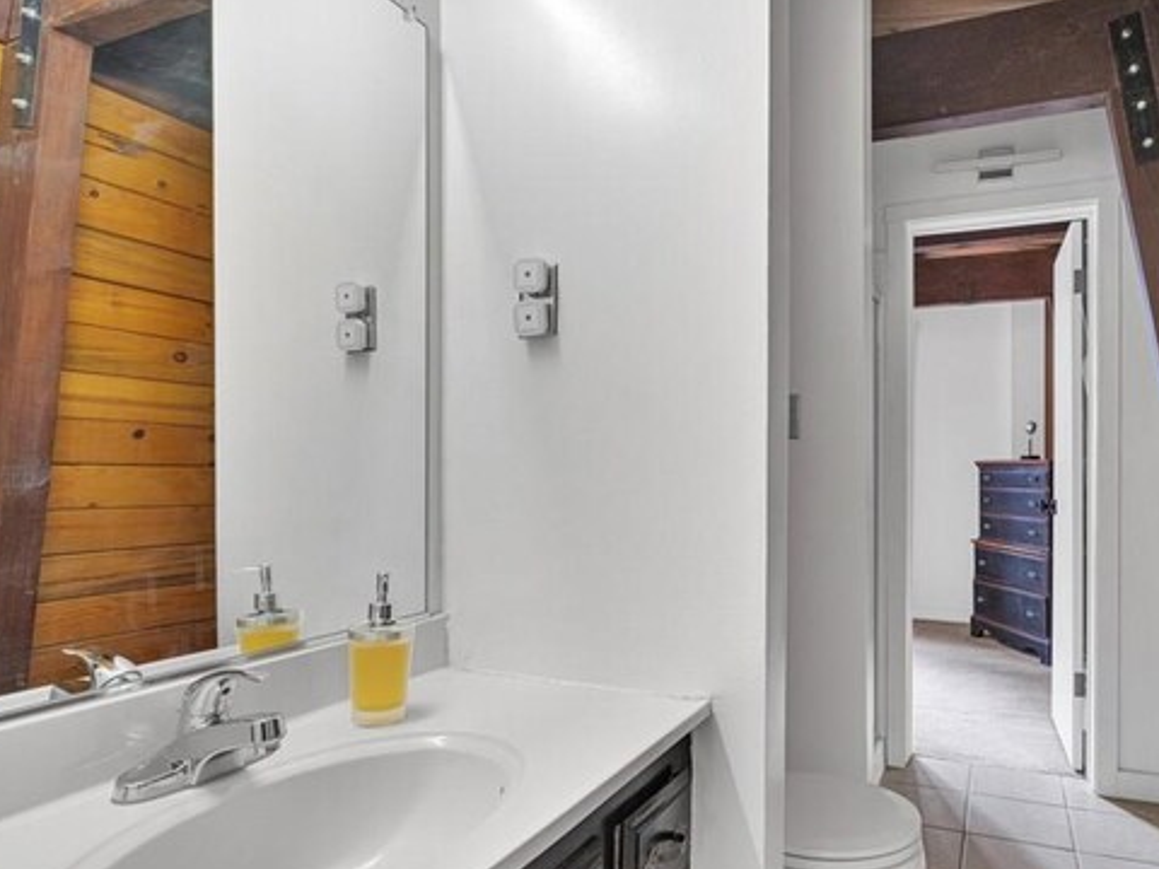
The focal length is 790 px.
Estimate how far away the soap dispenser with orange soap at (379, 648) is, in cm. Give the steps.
Edge pixels: (379, 572), (379, 725)
Actual size ≈ 21.4 cm
Size in pixels = 725 - 572 = 153 px
Depth = focal length × actual size / size in pixels = 790 × 21.4 / 153 = 110.5 cm
